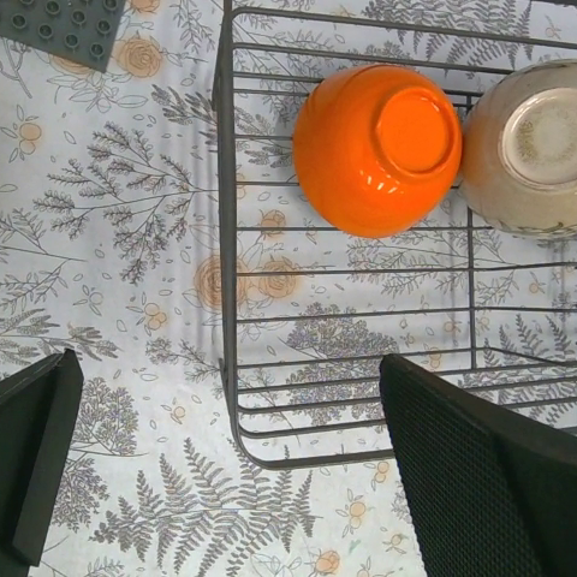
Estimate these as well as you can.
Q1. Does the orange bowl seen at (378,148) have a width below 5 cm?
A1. Nope.

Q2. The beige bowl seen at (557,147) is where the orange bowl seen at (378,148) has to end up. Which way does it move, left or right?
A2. Right.

